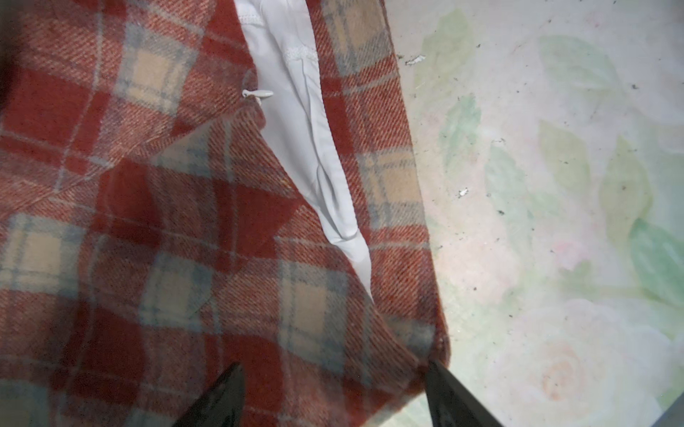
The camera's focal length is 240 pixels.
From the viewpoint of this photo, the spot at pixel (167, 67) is 13 cm away.
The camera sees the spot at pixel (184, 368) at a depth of 13 cm.
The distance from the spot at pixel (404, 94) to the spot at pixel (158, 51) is 14 cm.
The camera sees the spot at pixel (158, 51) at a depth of 13 cm.
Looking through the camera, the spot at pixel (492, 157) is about 14 cm away.
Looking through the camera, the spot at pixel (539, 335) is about 13 cm away.
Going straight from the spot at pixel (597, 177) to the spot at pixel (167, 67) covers 25 cm.
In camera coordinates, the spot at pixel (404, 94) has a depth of 14 cm.
